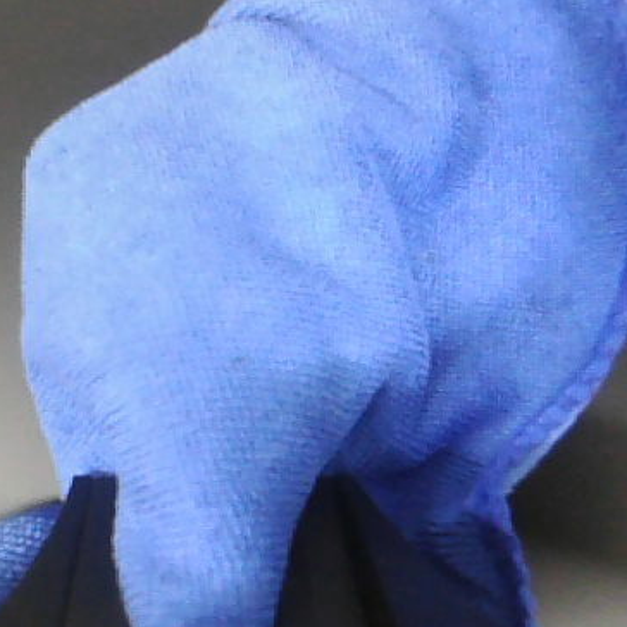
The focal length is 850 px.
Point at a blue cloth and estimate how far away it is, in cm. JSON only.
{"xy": [345, 238], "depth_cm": 11.4}
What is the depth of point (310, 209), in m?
0.12
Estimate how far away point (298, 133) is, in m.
0.12
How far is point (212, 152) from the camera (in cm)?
11.6
